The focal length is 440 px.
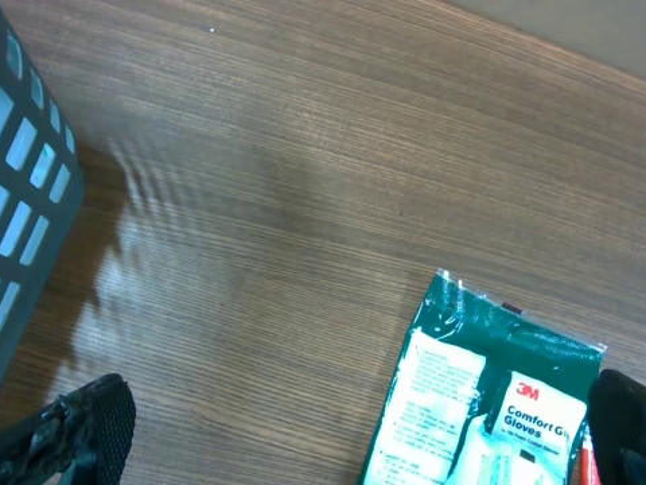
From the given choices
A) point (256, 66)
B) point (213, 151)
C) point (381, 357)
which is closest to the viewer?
point (381, 357)

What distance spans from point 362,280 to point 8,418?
0.23 m

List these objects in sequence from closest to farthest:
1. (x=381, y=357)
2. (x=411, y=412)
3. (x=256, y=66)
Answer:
(x=411, y=412)
(x=381, y=357)
(x=256, y=66)

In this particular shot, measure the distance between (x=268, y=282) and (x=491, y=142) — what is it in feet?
0.70

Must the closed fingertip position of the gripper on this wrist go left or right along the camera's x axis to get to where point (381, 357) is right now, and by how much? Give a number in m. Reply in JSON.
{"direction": "right", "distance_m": 0.033}

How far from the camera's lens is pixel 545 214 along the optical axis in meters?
0.34

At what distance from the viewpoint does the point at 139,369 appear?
280 millimetres

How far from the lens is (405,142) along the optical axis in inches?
13.48

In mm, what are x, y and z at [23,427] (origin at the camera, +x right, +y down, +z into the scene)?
(-47, 29, 73)

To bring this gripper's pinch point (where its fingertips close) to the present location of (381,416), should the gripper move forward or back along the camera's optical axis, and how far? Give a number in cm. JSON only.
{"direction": "forward", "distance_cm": 18.2}

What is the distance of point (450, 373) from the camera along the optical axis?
0.921 feet

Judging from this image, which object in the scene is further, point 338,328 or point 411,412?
point 338,328

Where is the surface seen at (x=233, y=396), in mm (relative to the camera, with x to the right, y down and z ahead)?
(-56, 97, 280)

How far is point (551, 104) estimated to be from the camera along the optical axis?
0.36m

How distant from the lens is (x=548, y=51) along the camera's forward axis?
38.0 centimetres

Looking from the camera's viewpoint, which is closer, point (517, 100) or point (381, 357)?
point (381, 357)

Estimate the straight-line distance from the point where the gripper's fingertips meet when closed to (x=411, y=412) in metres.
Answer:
0.20

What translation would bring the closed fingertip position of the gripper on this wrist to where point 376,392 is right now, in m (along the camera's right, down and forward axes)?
(0.028, 0.066, 0.193)

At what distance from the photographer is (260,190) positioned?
32.1 cm

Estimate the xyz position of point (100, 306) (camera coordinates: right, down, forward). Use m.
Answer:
(-0.140, 0.041, 0.289)

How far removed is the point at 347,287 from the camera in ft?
1.00

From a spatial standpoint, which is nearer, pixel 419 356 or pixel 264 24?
pixel 419 356

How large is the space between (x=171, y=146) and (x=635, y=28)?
15.28 inches

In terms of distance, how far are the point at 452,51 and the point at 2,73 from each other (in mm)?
319

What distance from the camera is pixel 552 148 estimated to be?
0.35m

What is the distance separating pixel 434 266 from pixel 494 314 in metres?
0.05

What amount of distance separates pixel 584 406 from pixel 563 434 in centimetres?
2.5
